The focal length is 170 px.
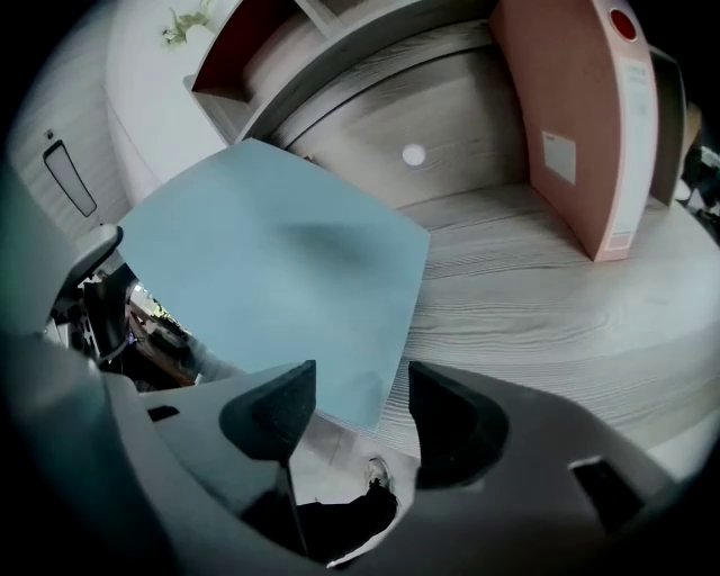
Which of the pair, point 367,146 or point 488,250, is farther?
point 367,146

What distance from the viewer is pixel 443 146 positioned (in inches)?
10.80

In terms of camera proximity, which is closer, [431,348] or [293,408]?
[293,408]

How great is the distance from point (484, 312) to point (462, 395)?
13.5 centimetres

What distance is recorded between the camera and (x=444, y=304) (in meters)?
0.182

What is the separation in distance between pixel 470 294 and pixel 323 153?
17.27 inches

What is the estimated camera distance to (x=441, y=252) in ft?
0.784

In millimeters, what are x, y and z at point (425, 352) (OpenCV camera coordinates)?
(61, 70, 156)

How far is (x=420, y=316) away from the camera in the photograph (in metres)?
0.187

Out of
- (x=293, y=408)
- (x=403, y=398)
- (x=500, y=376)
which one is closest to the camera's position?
(x=293, y=408)

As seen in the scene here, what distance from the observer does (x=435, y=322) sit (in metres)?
0.172

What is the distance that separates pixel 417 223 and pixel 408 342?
9.75 inches

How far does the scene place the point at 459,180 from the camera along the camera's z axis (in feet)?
1.033

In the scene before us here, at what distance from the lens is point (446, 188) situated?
340mm

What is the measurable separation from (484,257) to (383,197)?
0.306 metres

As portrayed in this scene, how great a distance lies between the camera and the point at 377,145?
31.4 centimetres

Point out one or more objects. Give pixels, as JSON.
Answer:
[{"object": "pink binder", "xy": [574, 125]}]

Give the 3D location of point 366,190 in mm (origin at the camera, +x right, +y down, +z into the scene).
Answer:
(4, -237, 409)
